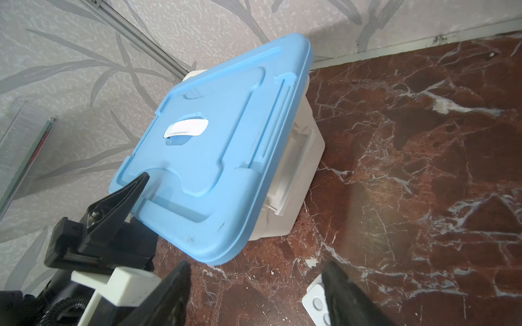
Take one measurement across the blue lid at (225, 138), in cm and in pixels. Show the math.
Actual size ≈ 25.6 cm
Endpoints: (162, 236), (293, 33)
Size in the image = √((293 − 162)² + (236 − 33)²) = 242 px
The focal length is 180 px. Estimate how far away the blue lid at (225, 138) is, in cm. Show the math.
Depth = focal length × actual size / size in the image = 180 × 25.6 / 242 = 19.0 cm
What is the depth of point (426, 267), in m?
0.227
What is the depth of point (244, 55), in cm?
26.3
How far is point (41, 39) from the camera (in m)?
0.461
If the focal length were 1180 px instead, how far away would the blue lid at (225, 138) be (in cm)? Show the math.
Depth = focal length × actual size / size in the image = 1180 × 25.6 / 242 = 124.8 cm
